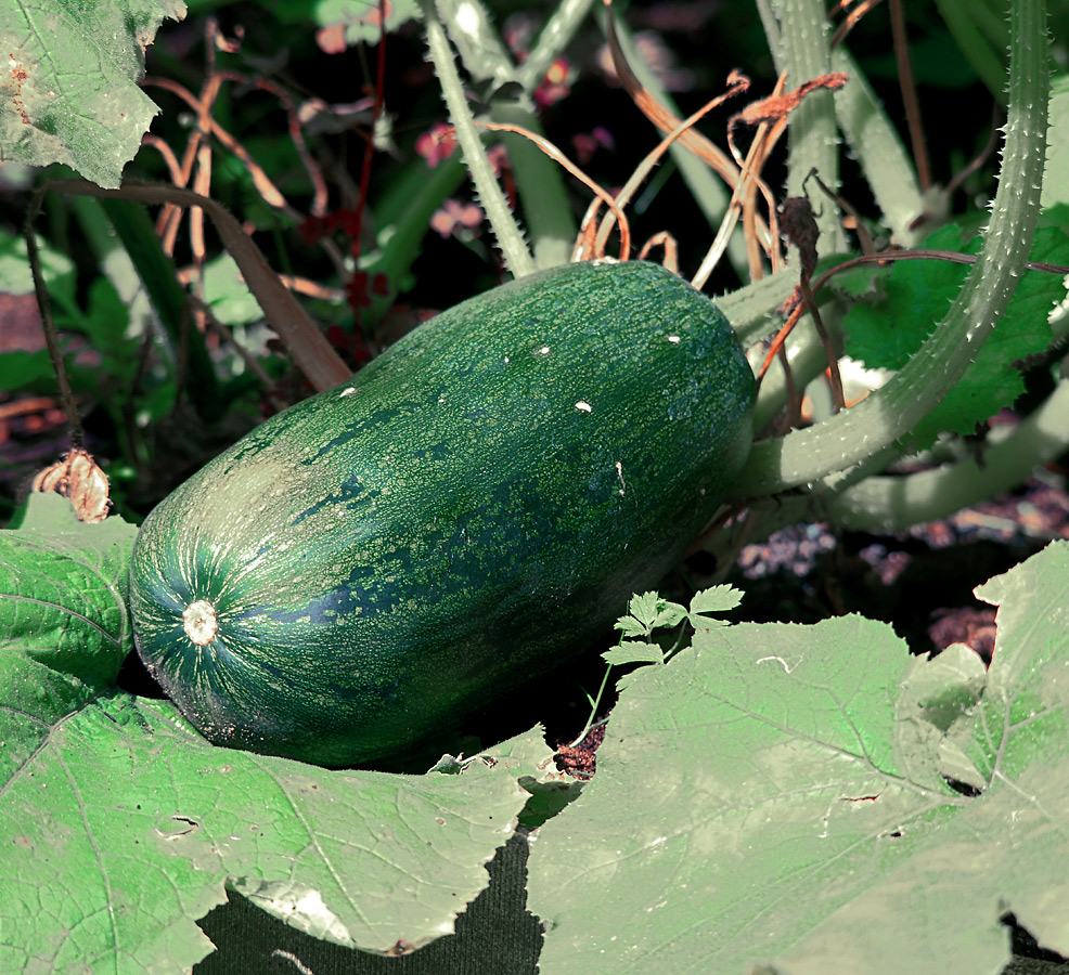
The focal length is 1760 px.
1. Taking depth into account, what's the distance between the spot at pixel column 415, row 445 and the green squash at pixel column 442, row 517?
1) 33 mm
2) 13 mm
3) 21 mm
1
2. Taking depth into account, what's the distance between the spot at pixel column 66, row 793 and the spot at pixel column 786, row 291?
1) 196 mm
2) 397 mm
2
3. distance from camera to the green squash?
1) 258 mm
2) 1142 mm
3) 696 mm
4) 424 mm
3
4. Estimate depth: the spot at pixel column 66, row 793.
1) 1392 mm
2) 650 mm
2
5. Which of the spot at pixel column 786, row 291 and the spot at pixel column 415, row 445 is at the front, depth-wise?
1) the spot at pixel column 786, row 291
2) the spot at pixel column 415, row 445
2
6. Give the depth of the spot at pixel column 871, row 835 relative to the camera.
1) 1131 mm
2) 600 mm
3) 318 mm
2
